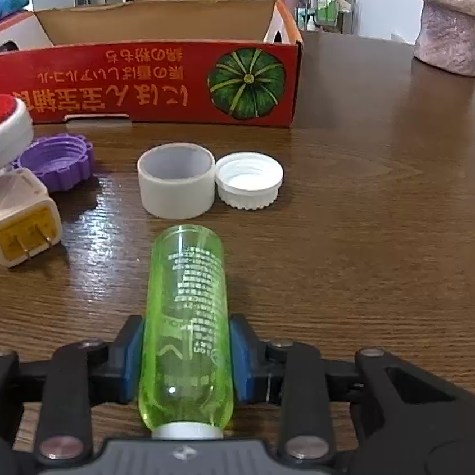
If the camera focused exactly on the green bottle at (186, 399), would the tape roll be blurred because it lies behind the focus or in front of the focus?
behind the focus
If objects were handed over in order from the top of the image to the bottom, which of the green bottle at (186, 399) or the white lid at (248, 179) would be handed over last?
the green bottle
